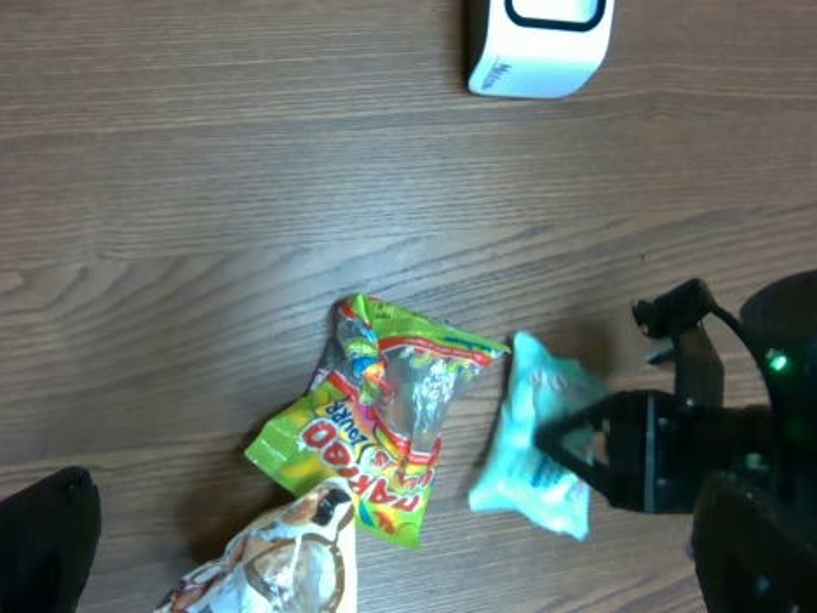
Q: How far does the hand have to reach forward to get level with the colorful candy bag @ (357, 431)?
A: 0.222 metres
Q: Does aligning the hand with the colorful candy bag @ (357, 431) involve moving right?
A: nope
